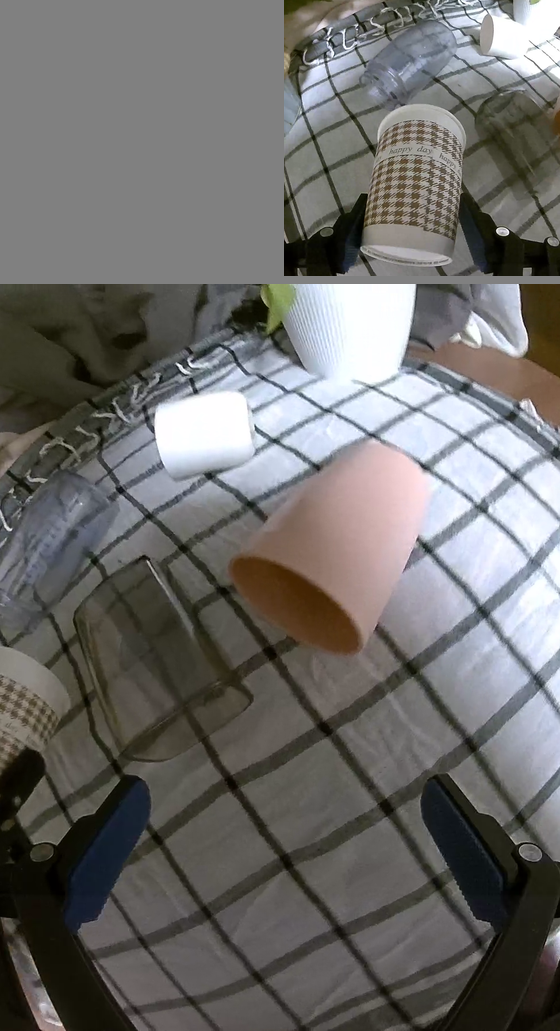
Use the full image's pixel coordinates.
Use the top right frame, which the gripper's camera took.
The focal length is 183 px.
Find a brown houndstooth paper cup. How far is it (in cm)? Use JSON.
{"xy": [416, 184], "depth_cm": 9.1}
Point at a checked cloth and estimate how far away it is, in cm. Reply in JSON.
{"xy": [327, 157], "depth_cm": 20.1}
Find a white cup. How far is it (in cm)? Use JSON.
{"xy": [502, 35], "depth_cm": 19.5}
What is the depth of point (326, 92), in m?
0.244
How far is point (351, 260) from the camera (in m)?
0.070
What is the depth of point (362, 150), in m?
0.199
